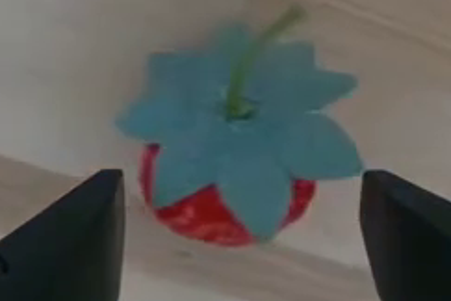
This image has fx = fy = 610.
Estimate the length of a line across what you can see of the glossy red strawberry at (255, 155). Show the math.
Real span ≈ 4.1 cm
Edge pixels: (212, 36), (282, 230)
Span in pixels = √((282 − 212)² + (230 − 36)²) = 206 px
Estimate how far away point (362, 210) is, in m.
0.108
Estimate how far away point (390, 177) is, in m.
0.103
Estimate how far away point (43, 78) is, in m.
0.125
